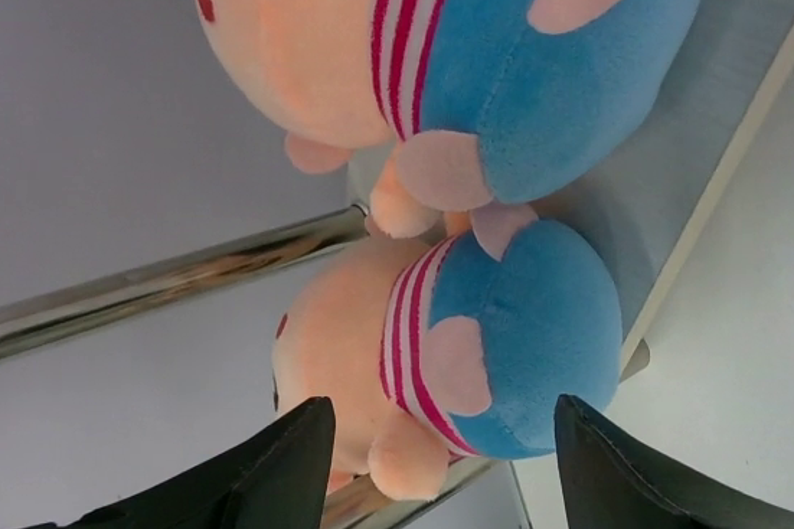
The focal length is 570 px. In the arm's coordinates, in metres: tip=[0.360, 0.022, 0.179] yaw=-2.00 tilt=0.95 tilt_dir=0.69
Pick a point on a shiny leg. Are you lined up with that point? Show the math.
Shiny leg: pixel (157, 283)
Where the gripper would land if it went straight down: (561, 349)
Gap right in the image ≈ -0.189 m
Gap up in the image ≈ -0.022 m (as if seen from straight overhead; perspective puts the point's pixel above the landing spot)
Image right, in the arm's axes = (cos(yaw), sin(yaw)) = (cos(-2.00), sin(-2.00)) = (-0.416, -0.909)
Image up, in the arm's axes = (-sin(yaw), cos(yaw)) = (0.909, -0.416)
Move = gap right × image right + gap up × image up = -0.189 × (-0.416, -0.909) + (-0.022) × (0.909, -0.416) = (0.059, 0.181) m
New position = tip + move = (0.360, 0.022) + (0.059, 0.181) = (0.419, 0.203) m
Distance to move = √(0.059² + 0.181²) = 0.190 m
Lined up (within 0.02 m)? 0.190 ≥ 0.02, so no
